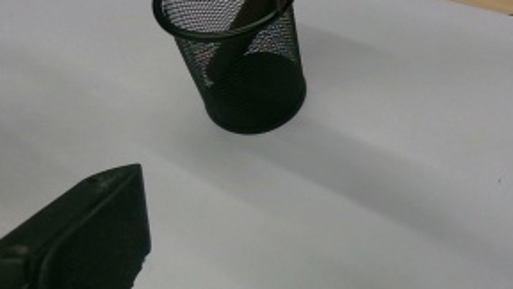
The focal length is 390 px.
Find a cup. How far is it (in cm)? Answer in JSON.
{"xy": [236, 47], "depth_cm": 22.1}
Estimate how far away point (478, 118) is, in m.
0.281
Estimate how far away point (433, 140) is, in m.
0.275
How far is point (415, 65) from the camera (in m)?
0.314
